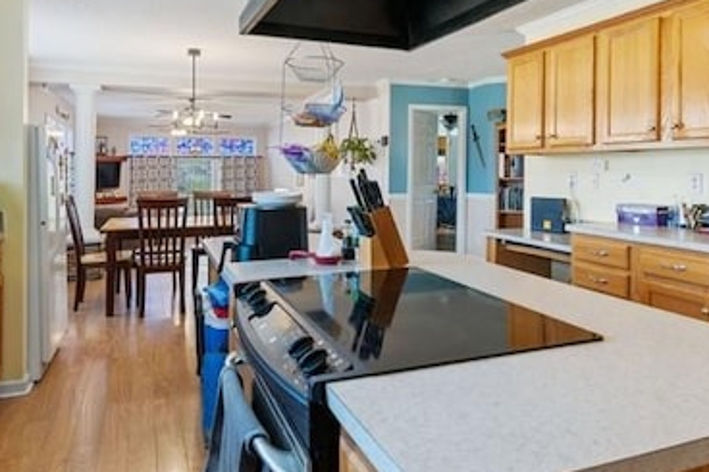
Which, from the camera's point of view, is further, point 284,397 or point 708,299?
point 708,299

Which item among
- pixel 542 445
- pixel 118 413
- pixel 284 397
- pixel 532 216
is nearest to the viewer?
pixel 542 445

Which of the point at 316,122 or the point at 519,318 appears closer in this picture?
the point at 519,318

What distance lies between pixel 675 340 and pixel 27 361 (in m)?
3.13

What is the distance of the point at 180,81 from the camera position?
6.06m

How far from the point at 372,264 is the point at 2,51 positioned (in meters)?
2.38

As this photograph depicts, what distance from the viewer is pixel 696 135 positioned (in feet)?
9.18

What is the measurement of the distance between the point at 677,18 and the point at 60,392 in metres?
3.79

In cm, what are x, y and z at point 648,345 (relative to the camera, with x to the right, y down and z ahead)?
(57, 21, 112)

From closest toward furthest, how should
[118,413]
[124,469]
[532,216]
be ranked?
[124,469] → [118,413] → [532,216]

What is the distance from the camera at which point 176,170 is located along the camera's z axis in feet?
40.2

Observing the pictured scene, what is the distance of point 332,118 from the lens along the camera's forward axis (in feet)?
10.6

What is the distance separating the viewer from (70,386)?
316 centimetres

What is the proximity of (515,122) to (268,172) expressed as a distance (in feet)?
29.4

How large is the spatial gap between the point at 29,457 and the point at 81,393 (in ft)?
2.20

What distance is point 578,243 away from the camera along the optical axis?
10.4 ft

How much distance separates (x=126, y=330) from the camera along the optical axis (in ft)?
13.9

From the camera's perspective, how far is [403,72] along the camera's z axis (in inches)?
245

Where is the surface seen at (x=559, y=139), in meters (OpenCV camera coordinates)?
(1.33, -0.63, 3.64)

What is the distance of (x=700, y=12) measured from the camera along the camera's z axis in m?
2.73

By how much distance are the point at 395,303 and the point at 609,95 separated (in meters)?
2.50

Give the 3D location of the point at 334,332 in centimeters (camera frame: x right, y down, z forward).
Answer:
(-4, 19, 117)

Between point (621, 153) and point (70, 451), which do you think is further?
point (621, 153)
